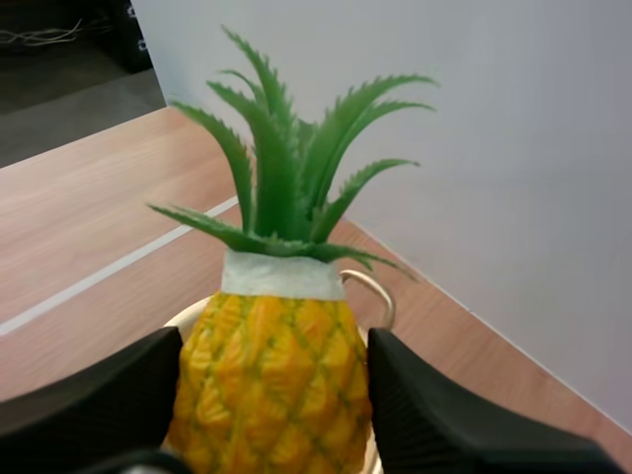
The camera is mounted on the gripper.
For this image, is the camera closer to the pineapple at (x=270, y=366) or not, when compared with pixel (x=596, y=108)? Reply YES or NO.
YES.
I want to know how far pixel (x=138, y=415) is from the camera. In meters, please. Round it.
0.09 meters.
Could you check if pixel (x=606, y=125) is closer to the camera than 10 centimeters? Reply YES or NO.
NO.
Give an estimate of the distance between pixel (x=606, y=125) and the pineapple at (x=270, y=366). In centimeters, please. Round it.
21 centimeters.
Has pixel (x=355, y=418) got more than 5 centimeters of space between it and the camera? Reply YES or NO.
YES.
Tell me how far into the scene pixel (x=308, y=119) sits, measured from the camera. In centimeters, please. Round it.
39 centimeters.
